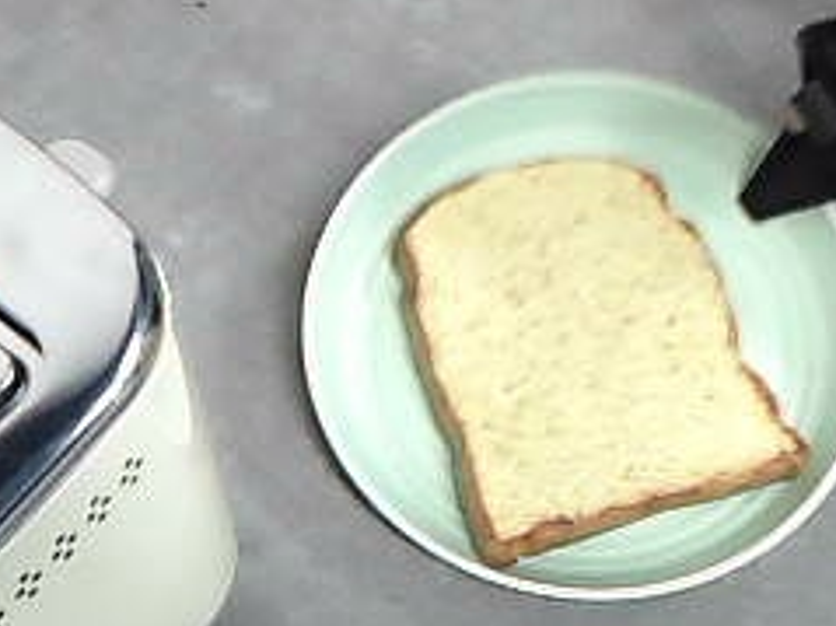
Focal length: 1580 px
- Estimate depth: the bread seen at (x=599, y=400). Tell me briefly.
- Close to 56.7 cm.
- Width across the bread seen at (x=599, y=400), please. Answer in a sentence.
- I'd estimate 11.9 cm.
